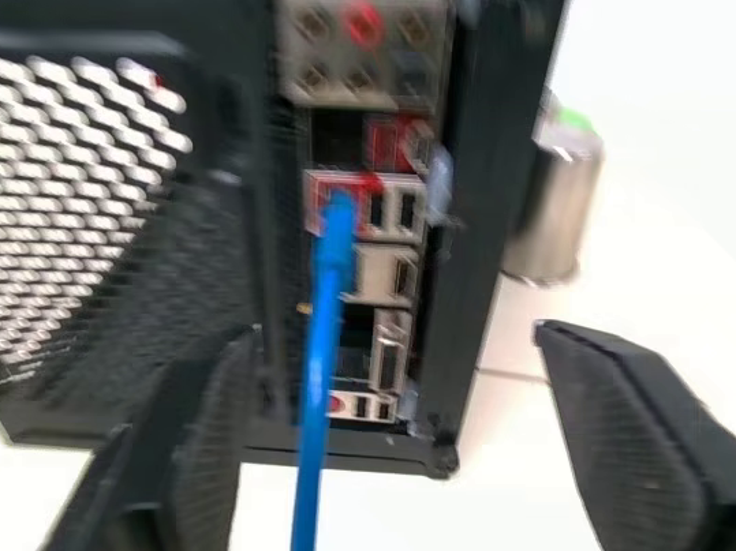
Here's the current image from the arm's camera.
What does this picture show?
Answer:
It shows a slightly blurry close view of the ports on a black computer case, with a long blue object in front of them and gripper fingers on either side.
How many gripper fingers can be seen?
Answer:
Two gripper fingers
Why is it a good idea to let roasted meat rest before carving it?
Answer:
Resting helps the meat hold on to its juices when it is cut.
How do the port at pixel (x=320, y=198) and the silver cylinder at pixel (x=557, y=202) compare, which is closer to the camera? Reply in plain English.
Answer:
In this photo, of the port at pixel (x=320, y=198) and the silver cylinder at pixel (x=557, y=202), the one closer to the camera is the port.
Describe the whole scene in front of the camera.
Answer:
A black computer case stands on a white surface with its back panel of ports facing the camera, and a blue cable or stick runs up in front of the ports. To the left is a black panel full of holes, and a silvery cylinder with a bit of green on top is on the right. Two dark gripper fingers reach in from the lower edges.
